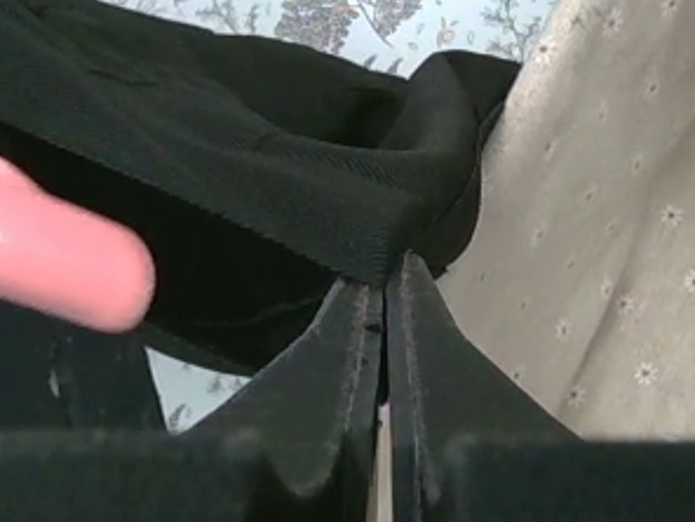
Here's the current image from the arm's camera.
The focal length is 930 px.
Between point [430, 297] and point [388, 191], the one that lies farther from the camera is point [388, 191].
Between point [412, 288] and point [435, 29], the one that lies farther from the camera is point [435, 29].
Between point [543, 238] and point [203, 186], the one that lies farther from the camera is point [543, 238].
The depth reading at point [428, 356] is 4.0 inches.
